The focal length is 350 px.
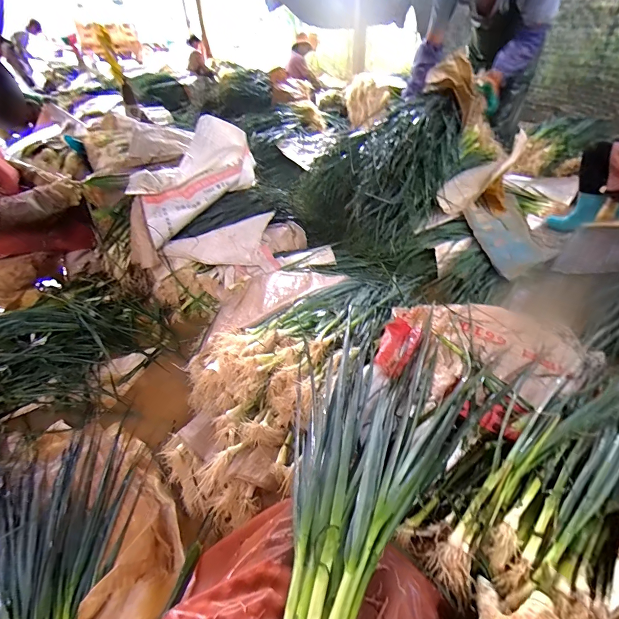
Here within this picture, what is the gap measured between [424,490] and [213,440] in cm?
50.7

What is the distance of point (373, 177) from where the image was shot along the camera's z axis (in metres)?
1.49

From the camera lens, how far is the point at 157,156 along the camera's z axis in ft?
5.27

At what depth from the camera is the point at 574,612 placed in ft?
1.38

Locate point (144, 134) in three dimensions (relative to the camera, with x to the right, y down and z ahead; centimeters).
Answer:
(-75.0, -79.2, 156.9)

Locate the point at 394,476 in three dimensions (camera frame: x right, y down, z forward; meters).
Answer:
(0.124, 0.243, 0.503)

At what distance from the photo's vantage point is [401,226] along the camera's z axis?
57.31 inches

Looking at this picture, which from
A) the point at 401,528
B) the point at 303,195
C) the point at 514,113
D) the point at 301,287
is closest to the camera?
the point at 401,528

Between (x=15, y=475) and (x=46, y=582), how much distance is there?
1.109ft

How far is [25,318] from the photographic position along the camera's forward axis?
1.29 meters

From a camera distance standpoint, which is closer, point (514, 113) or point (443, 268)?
point (443, 268)

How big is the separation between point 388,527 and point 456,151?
60.02 inches

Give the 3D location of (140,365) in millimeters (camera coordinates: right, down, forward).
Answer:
(-602, 200, 1236)

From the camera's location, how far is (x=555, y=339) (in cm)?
76.8

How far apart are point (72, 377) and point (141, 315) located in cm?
35.3

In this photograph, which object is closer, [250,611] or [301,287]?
[250,611]

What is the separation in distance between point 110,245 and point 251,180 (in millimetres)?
670

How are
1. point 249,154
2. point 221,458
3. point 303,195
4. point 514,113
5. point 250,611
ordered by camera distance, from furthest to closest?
point 514,113 > point 303,195 > point 249,154 > point 221,458 > point 250,611

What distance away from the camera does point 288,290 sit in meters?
1.24

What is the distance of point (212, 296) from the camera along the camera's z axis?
1395 millimetres

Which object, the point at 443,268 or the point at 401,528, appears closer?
the point at 401,528

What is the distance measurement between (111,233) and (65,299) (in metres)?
0.33

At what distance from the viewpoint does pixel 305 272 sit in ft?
4.48
